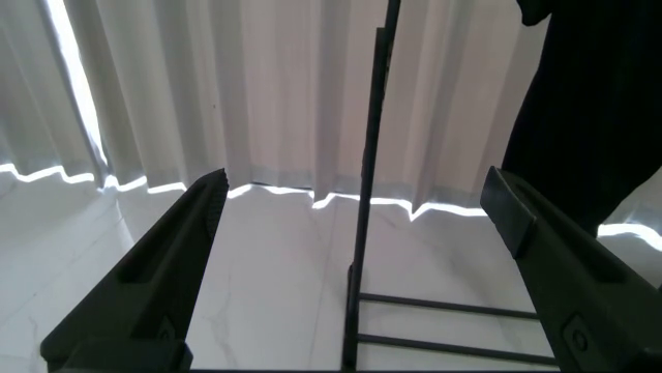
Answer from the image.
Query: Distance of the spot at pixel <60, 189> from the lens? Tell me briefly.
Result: 1375mm.
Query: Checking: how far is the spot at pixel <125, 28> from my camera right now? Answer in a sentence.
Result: Its depth is about 1157mm.
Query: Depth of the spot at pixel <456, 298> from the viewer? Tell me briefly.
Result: Roughly 1020mm from the viewpoint.
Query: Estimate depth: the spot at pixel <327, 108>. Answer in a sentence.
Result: The spot at pixel <327, 108> sits about 1296mm away.
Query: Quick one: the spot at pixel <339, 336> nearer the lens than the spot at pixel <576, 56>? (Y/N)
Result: N
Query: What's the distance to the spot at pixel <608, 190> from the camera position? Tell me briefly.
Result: Maybe 609mm.
